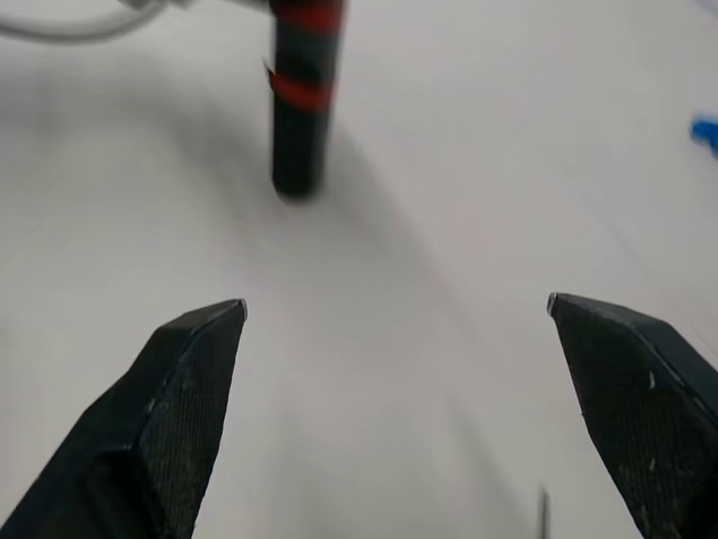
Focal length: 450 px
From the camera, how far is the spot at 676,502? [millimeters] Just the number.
61
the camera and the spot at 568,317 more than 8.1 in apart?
nope
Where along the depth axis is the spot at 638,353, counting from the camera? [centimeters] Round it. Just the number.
7
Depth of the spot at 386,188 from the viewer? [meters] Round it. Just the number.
0.29
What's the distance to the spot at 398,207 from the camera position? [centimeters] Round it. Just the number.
28
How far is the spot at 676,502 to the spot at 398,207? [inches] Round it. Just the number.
9
